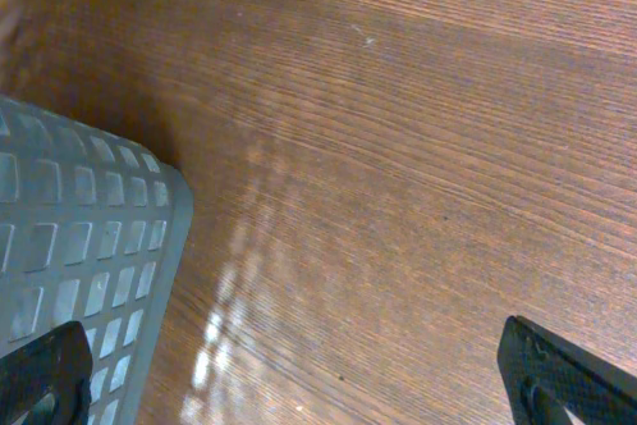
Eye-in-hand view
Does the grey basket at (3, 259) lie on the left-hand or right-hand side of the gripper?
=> Left
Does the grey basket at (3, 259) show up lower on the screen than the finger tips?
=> No
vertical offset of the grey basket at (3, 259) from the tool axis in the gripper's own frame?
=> Down 1.4 inches
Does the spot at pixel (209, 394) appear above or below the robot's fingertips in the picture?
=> Below
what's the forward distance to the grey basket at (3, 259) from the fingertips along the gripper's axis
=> 3.3 inches
